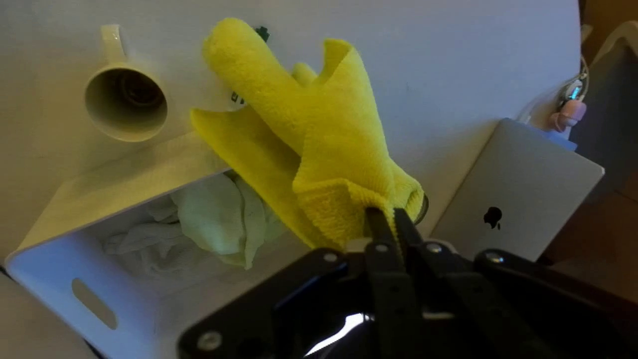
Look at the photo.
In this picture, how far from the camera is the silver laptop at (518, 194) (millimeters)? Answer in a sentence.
Along the camera's viewing axis, the silver laptop at (518, 194) is 598 mm out.
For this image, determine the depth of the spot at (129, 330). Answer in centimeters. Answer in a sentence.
Along the camera's viewing axis, the spot at (129, 330) is 55.9 cm out.
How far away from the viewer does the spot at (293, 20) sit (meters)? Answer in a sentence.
The spot at (293, 20) appears at a camera distance of 0.487 m.
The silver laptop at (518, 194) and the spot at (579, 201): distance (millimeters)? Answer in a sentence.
Measured in 3D, the distance from the silver laptop at (518, 194) to the spot at (579, 201) is 102 mm.
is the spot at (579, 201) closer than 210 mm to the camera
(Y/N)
N
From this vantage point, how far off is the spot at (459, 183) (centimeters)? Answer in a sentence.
The distance from the camera to the spot at (459, 183) is 73.7 cm.
